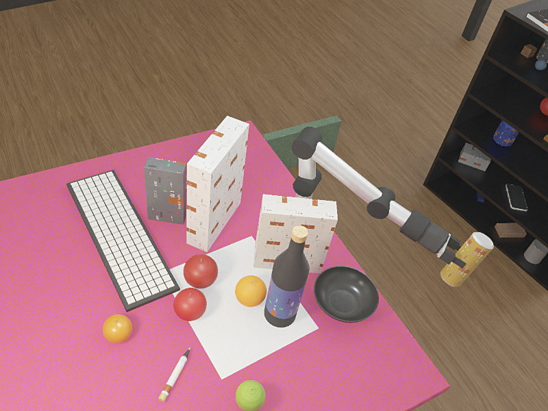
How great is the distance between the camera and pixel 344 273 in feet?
4.346

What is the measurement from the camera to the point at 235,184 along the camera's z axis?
136.0cm

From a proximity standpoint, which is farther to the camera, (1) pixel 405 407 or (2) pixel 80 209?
(2) pixel 80 209

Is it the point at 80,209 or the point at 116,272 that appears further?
the point at 80,209

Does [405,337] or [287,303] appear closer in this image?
[287,303]

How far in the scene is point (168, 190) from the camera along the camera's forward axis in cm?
130.7

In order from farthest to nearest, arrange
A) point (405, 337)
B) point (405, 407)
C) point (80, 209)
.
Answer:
point (80, 209)
point (405, 337)
point (405, 407)

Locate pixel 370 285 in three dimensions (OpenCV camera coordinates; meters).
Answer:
(0.235, 0.195, 1.300)

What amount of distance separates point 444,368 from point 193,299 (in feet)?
4.196

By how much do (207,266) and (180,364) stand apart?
0.225 metres

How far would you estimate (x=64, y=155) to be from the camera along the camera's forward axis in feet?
8.427

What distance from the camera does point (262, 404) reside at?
1.074 m

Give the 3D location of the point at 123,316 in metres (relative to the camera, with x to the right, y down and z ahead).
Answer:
(-0.321, 0.238, 1.144)

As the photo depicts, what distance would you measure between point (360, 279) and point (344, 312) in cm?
9.7

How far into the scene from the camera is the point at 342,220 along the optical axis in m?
2.505

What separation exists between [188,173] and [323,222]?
1.045ft

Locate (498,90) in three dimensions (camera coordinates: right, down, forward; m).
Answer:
(0.984, -0.506, 2.352)

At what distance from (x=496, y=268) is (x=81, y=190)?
1.847 metres

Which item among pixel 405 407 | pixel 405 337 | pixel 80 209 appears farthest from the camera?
pixel 80 209

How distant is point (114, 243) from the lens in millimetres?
1309

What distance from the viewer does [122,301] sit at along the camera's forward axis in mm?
1209

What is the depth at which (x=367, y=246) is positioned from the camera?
2416 mm

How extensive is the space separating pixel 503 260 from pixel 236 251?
1.592 meters
